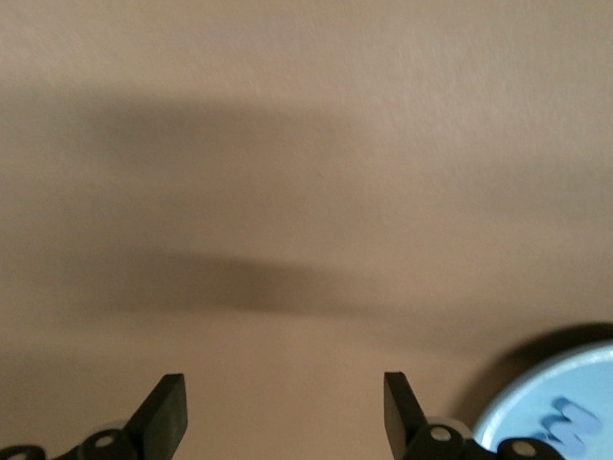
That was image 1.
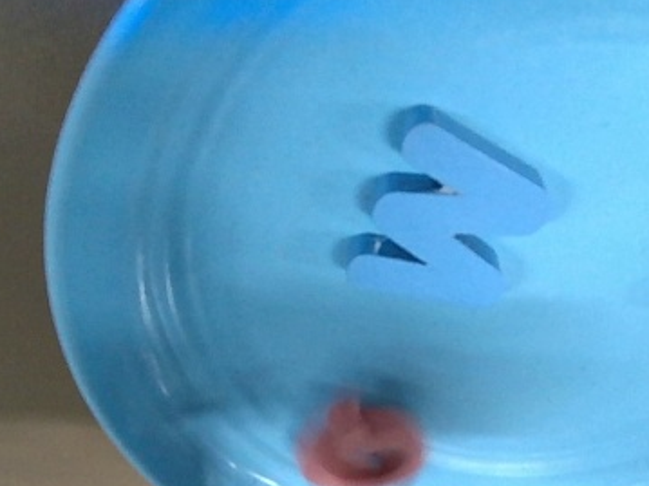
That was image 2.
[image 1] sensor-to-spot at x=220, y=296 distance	25 centimeters
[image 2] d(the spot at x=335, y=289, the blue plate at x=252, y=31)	6 centimeters
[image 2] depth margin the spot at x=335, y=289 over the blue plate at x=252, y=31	3 centimeters
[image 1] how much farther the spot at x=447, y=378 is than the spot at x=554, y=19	6 centimeters
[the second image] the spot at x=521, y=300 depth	15 centimeters
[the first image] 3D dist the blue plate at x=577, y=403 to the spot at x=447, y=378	9 centimeters
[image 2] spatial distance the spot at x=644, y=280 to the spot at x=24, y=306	14 centimeters
